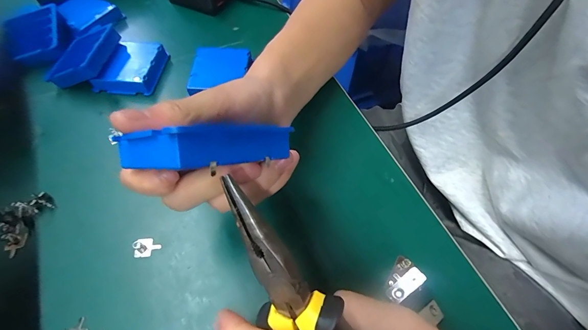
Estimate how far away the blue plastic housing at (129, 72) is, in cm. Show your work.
Opposite edges: (89, 80), (159, 80)
Actual span ≈ 7.7 cm
Apparent span = 159 − 89 = 70 px
Focal length ≈ 300 px
Depth = focal length × actual span / apparent span = 300 × 7.7 / 70 = 33.0 cm
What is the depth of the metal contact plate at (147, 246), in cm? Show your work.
Opposite edges: (133, 249), (162, 245)
Actual span ≈ 2.3 cm
Apparent span = √((162 − 133)² + (249 − 245)²) = 29 px
Depth = focal length × actual span / apparent span = 300 × 2.3 / 29 = 23.8 cm
